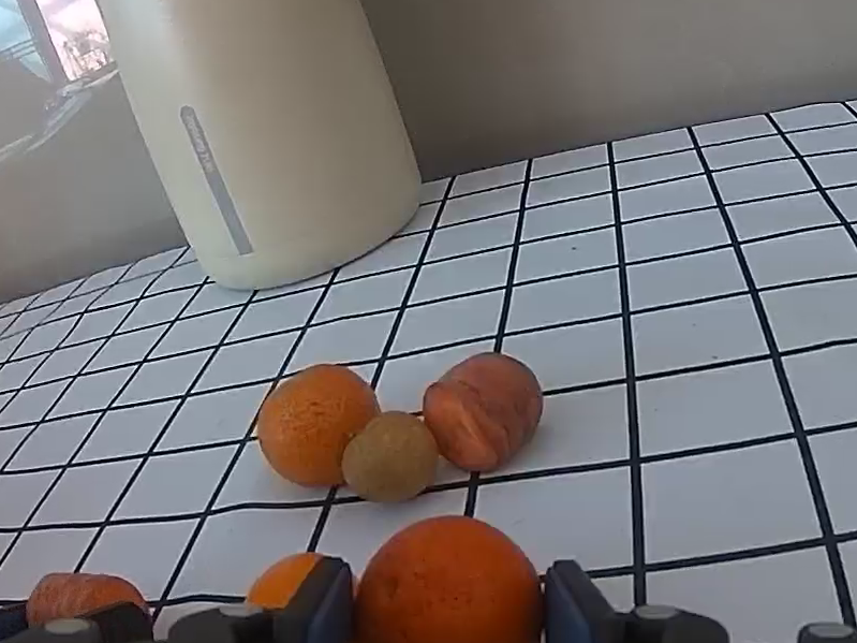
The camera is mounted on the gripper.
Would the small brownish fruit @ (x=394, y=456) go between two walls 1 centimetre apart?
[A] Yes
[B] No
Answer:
B
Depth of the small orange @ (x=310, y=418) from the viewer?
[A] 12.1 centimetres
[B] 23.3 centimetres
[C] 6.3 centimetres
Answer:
B
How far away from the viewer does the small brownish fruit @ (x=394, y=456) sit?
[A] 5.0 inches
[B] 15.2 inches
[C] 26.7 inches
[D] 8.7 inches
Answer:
D
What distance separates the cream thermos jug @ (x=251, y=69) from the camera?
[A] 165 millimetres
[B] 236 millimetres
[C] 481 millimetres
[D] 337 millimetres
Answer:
D
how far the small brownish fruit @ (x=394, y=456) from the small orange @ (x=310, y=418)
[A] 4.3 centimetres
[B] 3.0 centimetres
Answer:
B
